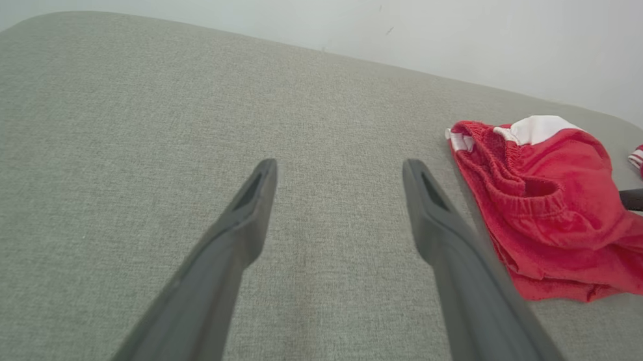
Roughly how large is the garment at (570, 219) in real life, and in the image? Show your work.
True span ≈ 15.6 cm
Endpoints: (526, 118), (604, 296)
Span in pixels = √((604 - 526)² + (296 - 118)²) = 194 px
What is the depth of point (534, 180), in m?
0.238
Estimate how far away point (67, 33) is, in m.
0.326
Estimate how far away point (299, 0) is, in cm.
56.1
